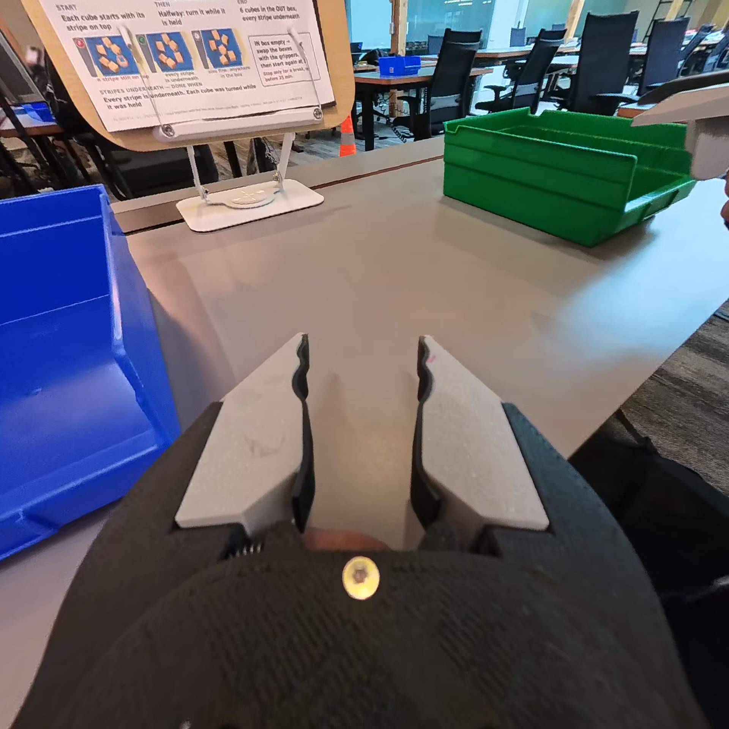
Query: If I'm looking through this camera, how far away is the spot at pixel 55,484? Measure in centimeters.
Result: around 14.4 cm
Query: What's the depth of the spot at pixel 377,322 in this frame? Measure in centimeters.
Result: around 30.1 cm
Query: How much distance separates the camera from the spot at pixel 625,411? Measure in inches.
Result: around 43.6 in
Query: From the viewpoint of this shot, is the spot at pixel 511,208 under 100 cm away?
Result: yes
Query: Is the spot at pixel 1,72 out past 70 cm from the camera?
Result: yes
